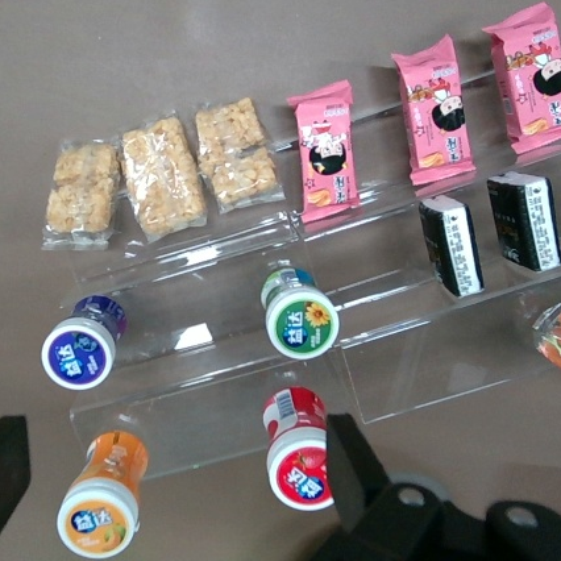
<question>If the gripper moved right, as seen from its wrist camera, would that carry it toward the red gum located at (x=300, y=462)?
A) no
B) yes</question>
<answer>B</answer>
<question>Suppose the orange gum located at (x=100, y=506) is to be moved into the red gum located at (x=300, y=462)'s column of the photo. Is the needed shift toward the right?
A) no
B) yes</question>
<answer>B</answer>
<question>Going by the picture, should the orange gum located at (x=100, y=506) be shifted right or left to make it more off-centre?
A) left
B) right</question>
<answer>A</answer>
